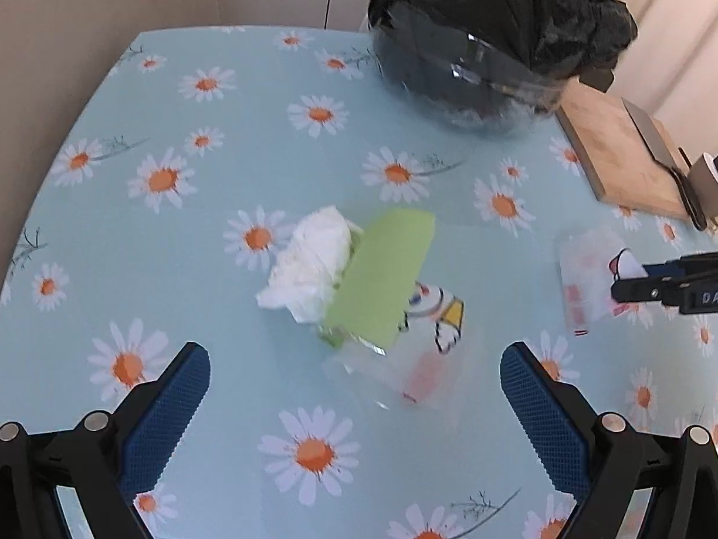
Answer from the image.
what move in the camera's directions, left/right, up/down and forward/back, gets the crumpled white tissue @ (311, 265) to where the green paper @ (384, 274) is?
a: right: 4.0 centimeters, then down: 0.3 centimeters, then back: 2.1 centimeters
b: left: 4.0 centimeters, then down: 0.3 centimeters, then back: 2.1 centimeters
a

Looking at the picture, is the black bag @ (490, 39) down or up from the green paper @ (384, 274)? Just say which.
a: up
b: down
a

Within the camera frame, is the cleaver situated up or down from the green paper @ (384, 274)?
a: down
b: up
b

